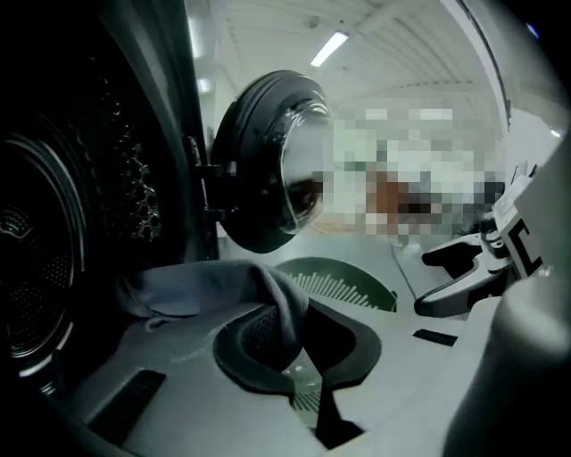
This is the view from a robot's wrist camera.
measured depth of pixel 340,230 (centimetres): 111.9
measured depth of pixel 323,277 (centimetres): 35.9
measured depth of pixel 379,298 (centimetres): 27.7
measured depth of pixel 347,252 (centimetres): 78.2
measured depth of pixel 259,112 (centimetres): 15.1
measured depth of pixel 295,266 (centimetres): 32.6
